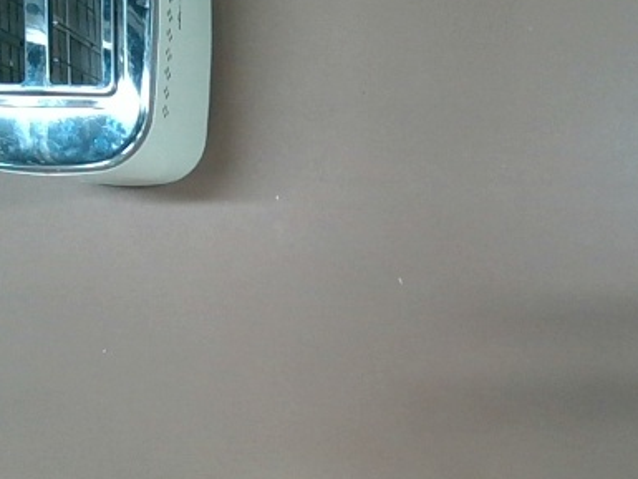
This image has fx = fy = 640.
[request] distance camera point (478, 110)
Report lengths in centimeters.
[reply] 60 centimeters
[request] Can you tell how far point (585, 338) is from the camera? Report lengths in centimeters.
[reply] 60 centimeters
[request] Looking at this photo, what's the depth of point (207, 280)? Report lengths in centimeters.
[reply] 62 centimeters
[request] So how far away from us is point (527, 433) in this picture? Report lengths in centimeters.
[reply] 60 centimeters
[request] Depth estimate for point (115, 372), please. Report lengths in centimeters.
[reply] 63 centimeters
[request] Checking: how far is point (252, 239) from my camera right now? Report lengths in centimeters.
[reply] 61 centimeters
